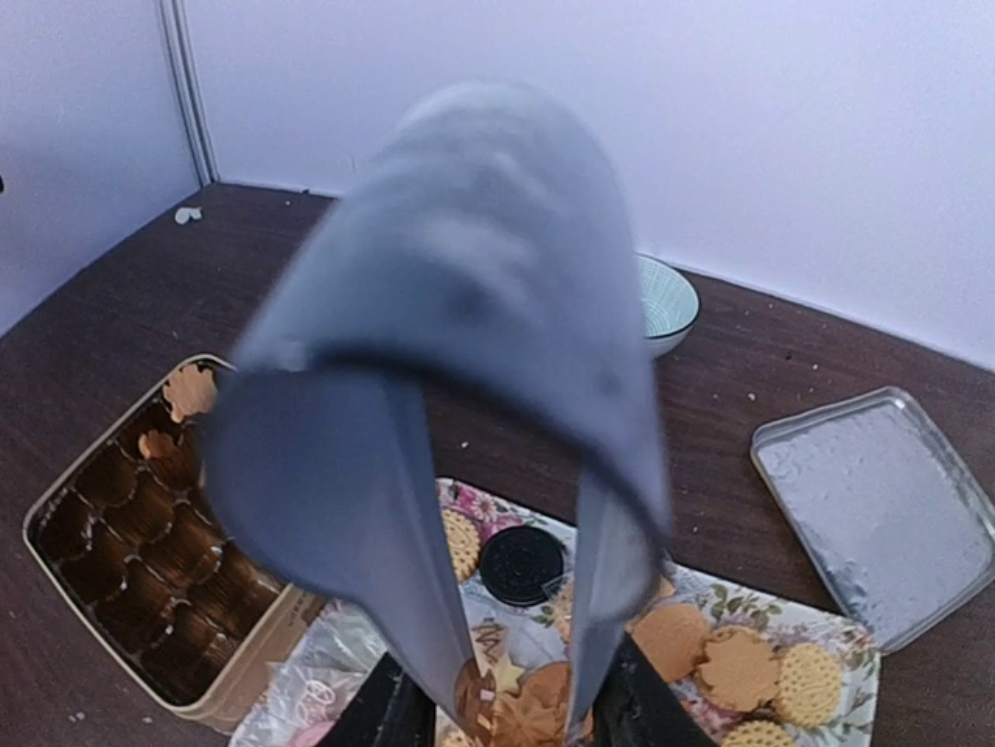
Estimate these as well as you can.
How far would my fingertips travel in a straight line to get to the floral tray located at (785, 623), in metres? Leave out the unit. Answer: 0.235
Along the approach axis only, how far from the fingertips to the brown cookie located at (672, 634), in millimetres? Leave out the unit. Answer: 99
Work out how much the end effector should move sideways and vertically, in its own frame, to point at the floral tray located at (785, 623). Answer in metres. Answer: right by 0.156, down by 0.141
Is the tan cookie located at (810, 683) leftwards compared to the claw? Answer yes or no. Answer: no
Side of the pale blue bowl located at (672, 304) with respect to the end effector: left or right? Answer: right
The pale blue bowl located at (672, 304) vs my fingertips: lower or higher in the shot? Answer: higher
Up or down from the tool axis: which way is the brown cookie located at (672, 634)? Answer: down
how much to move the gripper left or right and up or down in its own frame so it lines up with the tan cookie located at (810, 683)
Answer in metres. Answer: right by 0.156, down by 0.145
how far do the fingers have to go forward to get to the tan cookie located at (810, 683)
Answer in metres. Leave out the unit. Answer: 0.063
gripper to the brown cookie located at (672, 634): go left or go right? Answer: right
